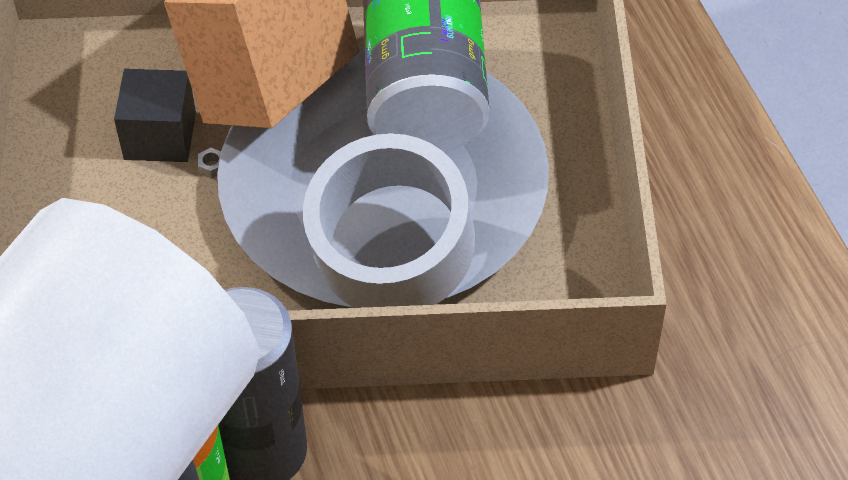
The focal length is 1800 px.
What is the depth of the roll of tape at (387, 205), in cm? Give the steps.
True span ≈ 10.0 cm
Edges: (385, 134), (392, 305)
Span in pixels = sqrt((392 - 385)^2 + (305 - 134)^2) = 171 px
Distance = focal length * true span / span in pixels = 1800 * 10.0 / 171 = 105.3 cm
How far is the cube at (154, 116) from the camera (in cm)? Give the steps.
True span ≈ 5.7 cm
Edges: (153, 160), (156, 70)
Span in pixels = sqrt((156 - 153)^2 + (160 - 70)^2) = 90 px
Distance = focal length * true span / span in pixels = 1800 * 5.7 / 90 = 114.0 cm
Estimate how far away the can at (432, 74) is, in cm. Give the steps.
True span ≈ 7.2 cm
Edges: (366, 77), (485, 73)
Span in pixels = sqrt((485 - 366)^2 + (77 - 73)^2) = 119 px
Distance = focal length * true span / span in pixels = 1800 * 7.2 / 119 = 108.9 cm
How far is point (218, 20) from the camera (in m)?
1.06
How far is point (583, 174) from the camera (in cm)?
112.8
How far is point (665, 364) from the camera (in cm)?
105.2
